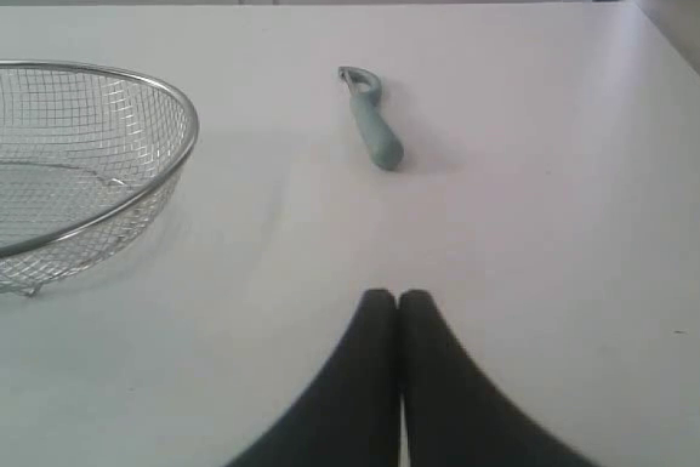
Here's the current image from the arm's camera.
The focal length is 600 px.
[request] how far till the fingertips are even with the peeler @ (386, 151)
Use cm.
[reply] About 31.0cm
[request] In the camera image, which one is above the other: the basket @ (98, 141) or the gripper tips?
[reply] The basket @ (98, 141)
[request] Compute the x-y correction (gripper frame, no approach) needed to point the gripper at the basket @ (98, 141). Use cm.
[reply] Left 21.1cm, down 5.8cm
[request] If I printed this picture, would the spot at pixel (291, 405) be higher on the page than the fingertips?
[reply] No
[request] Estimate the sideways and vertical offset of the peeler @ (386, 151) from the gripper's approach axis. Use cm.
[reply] Right 0.1cm, down 6.0cm
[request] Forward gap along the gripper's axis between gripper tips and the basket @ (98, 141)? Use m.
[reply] About 0.328m
